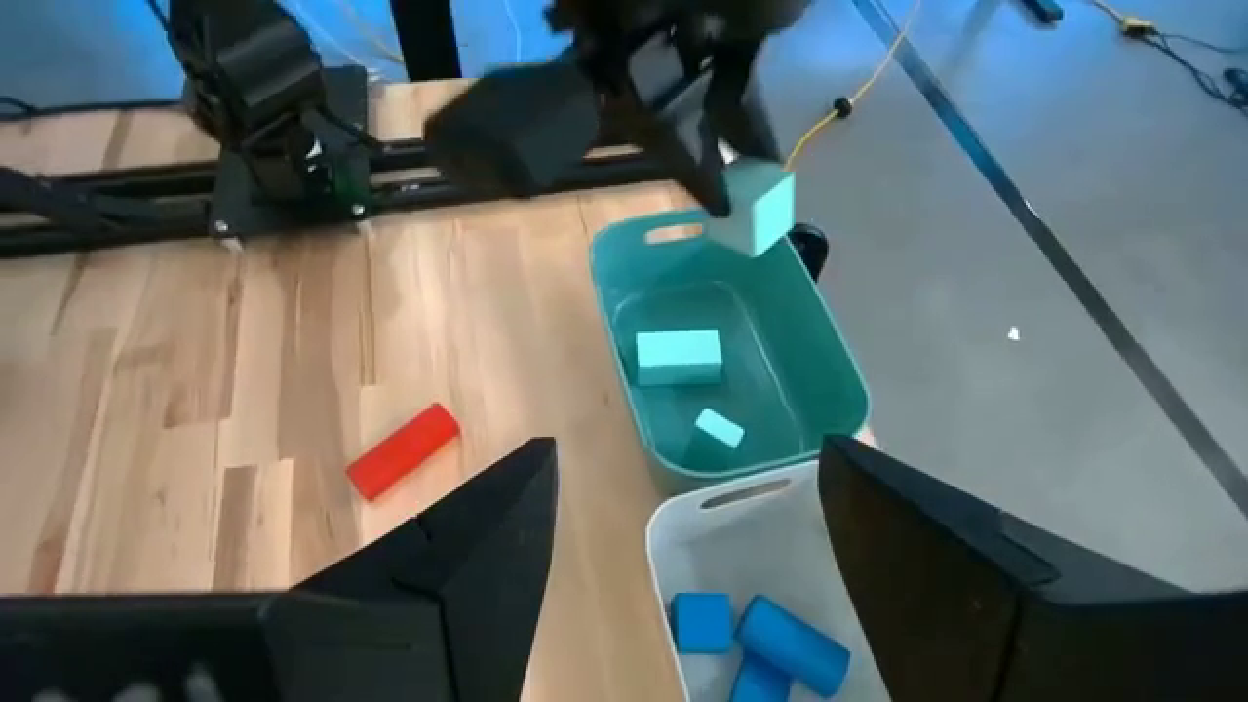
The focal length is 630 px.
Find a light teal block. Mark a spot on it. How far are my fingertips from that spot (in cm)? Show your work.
Where the fingertips would meet: at (699, 460), depth ≈ 10.9 cm
Light teal block: at (677, 353), depth ≈ 45.4 cm
Ahead = object depth − fingertip depth = 45.4 − 10.9 = 34.5 cm
Right of the fingertips ≈ 1.8 cm
Down from the fingertips ≈ -1.7 cm
Straight-line distance = √(ahead² + right² + down²) = √(34.5² + 1.8² + (-1.7)²) = 34.6 cm
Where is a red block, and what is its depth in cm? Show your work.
Pixel: (396, 457)
Edges: (355, 487), (450, 416)
Apparent span = √((450 − 355)² + (487 − 416)²) = 119 px
Real span ≈ 7.5 cm
Depth = focal length × real span / apparent span = 630 × 7.5 / 119 = 39.7 cm
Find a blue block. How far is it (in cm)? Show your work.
Pixel: (699, 607)
Edges: (671, 623), (732, 623)
Apparent span = 732 − 671 = 61 px
Real span ≈ 3.5 cm
Depth = focal length × real span / apparent span = 630 × 3.5 / 61 = 36.1 cm
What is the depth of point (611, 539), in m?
0.412
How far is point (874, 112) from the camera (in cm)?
210.7
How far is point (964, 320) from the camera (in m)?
1.648
